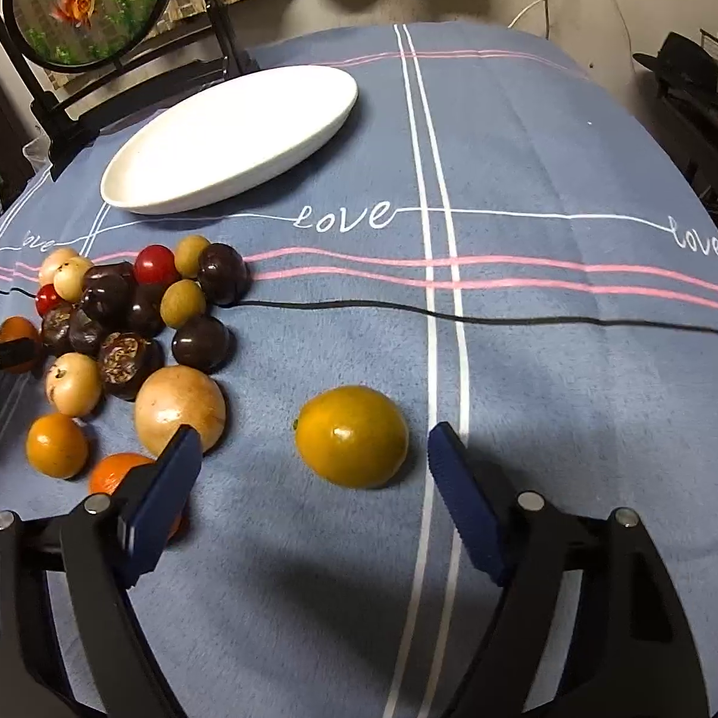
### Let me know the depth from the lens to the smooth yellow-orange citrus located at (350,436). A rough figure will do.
About 12 centimeters from the camera.

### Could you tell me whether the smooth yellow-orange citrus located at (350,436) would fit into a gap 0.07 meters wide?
yep

